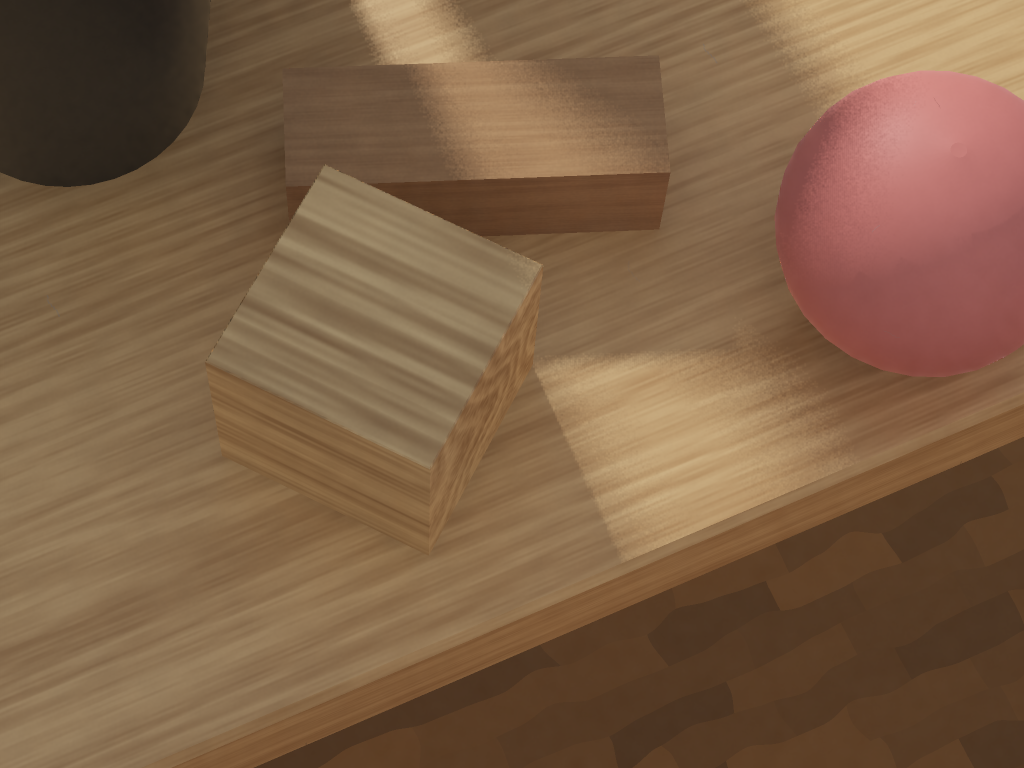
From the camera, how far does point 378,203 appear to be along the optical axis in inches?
20.80

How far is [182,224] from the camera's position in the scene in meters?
0.582

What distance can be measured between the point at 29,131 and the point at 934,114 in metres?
0.196

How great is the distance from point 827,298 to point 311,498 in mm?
121

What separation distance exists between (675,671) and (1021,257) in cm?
93.7

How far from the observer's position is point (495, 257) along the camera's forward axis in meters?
0.524

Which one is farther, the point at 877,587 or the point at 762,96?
the point at 877,587

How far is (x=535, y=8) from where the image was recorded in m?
0.609

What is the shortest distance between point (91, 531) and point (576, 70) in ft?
0.490

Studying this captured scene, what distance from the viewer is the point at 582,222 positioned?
580mm

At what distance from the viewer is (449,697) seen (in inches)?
56.26

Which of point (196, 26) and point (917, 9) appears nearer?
point (196, 26)

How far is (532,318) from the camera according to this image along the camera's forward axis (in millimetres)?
541

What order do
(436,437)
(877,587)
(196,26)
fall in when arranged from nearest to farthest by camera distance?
1. (436,437)
2. (196,26)
3. (877,587)

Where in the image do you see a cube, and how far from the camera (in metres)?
[375,358], 0.514 metres

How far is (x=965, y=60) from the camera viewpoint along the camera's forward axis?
1.993 ft

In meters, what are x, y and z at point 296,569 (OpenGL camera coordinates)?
(-0.047, -0.040, -0.549)

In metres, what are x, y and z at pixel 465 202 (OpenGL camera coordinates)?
(-0.010, 0.041, -0.568)

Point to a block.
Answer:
(490, 140)
